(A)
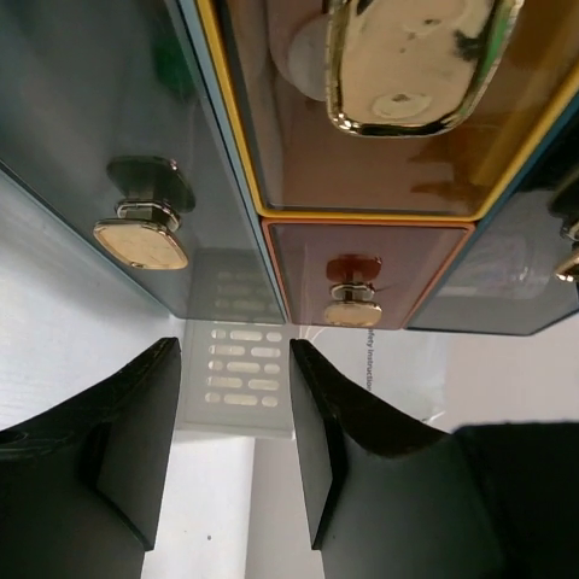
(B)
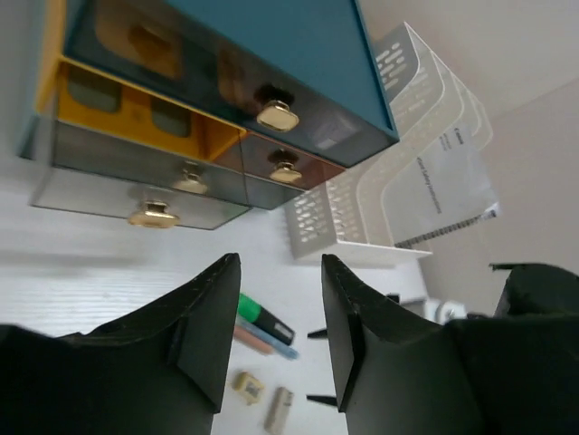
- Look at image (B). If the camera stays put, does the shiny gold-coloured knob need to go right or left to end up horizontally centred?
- right
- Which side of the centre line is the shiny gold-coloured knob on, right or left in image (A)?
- right
